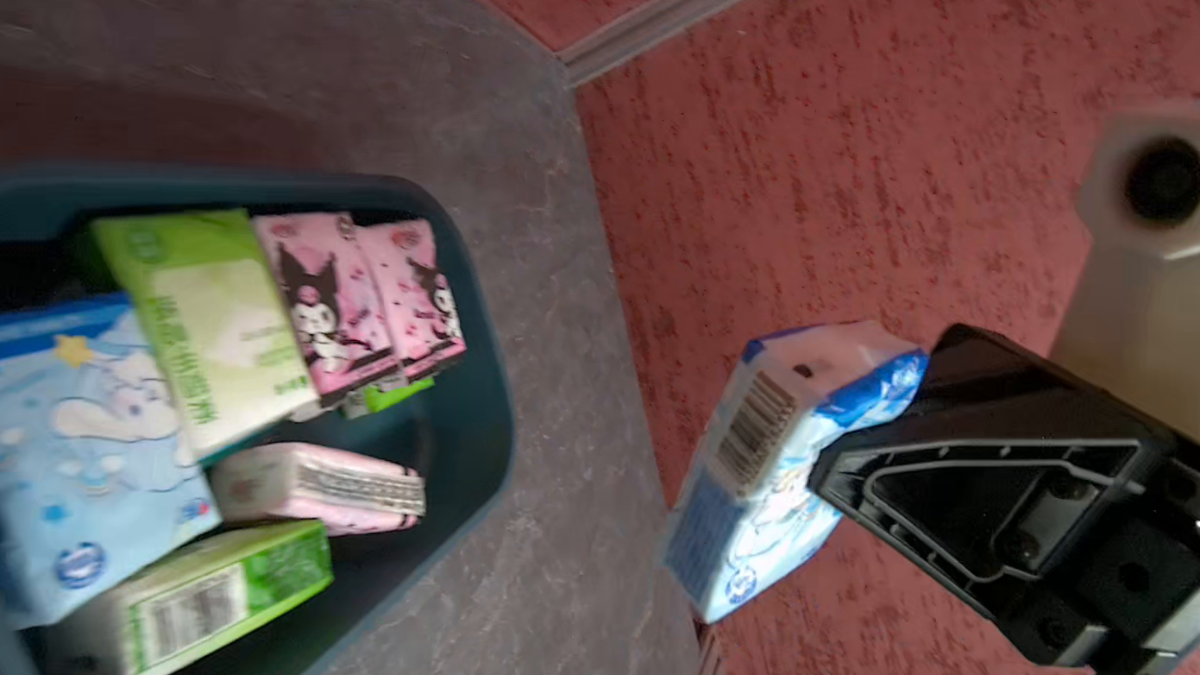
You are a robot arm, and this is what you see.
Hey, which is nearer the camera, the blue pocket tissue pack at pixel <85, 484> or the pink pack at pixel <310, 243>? The blue pocket tissue pack
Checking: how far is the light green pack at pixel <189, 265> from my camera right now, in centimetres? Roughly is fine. Approximately 19 cm
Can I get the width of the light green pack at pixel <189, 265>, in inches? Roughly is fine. Approximately 2 in
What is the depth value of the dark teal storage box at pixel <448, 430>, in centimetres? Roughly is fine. Approximately 35 cm
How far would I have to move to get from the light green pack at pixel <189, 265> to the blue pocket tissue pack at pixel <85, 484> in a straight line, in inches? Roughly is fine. Approximately 3 in
